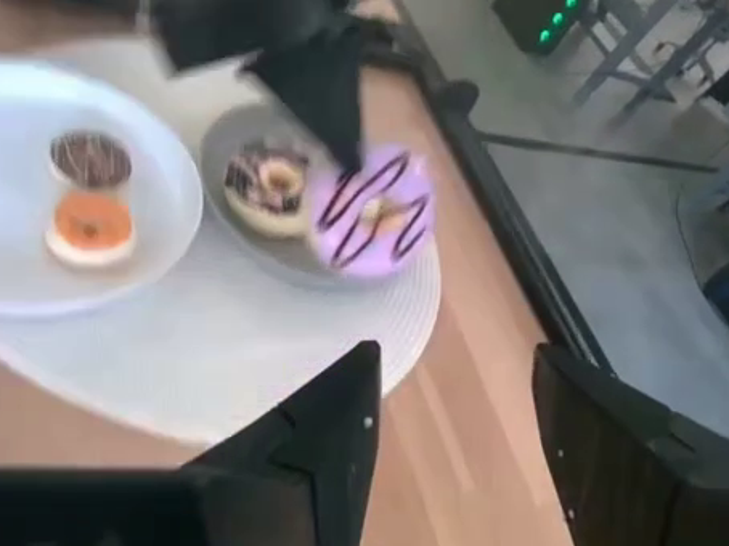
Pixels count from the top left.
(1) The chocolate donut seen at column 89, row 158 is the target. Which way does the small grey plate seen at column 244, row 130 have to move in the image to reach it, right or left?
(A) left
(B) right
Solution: (A) left
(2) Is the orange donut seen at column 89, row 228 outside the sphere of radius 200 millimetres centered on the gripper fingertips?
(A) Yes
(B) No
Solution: (A) Yes
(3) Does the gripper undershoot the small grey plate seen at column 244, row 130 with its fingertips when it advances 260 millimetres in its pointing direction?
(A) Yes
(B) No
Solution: (A) Yes
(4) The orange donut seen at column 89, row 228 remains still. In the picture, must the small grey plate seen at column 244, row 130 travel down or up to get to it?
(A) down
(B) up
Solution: (A) down
